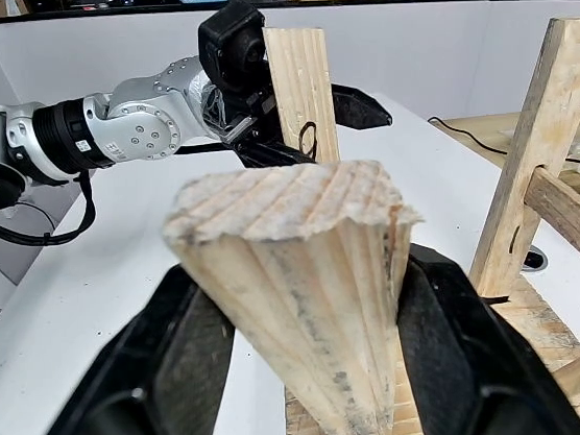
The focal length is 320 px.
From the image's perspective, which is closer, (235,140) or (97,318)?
(235,140)

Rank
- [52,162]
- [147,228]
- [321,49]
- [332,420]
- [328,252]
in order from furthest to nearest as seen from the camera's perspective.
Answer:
[147,228], [52,162], [321,49], [332,420], [328,252]

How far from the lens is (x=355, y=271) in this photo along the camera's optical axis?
6.5cm

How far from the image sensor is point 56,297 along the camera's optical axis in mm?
359

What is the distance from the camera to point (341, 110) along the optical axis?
26.2cm

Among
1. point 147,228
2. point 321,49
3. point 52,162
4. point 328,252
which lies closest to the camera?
point 328,252

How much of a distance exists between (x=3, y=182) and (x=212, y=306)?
0.30 metres

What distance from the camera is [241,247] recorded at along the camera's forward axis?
61 mm

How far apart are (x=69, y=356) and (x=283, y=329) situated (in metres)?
0.31

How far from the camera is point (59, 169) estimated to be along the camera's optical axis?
29.6cm

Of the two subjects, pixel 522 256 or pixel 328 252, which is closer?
pixel 328 252

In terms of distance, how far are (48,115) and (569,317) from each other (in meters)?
0.48

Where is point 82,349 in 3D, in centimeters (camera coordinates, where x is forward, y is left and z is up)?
(29.8, 19.2, -12.4)

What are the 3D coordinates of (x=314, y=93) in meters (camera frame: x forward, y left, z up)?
(0.207, -0.016, 0.078)

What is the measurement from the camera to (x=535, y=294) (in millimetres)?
275

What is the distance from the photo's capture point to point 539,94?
17.8 centimetres

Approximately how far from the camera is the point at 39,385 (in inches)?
10.71

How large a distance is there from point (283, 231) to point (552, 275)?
1.194 feet

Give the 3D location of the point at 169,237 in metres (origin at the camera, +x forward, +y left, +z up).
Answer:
(0.065, 0.024, -0.004)

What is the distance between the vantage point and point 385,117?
26.0 cm

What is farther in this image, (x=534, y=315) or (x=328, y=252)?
(x=534, y=315)

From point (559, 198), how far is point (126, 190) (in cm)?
57.6
